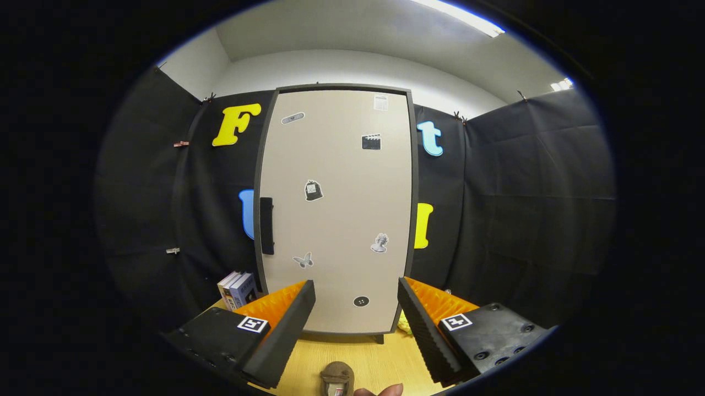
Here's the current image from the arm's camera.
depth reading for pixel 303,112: 0.35m
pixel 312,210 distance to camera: 0.36m
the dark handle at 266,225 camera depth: 0.35m
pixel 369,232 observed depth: 0.36m
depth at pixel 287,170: 0.35m
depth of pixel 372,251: 0.36m
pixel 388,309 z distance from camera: 0.36m
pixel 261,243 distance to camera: 0.35m
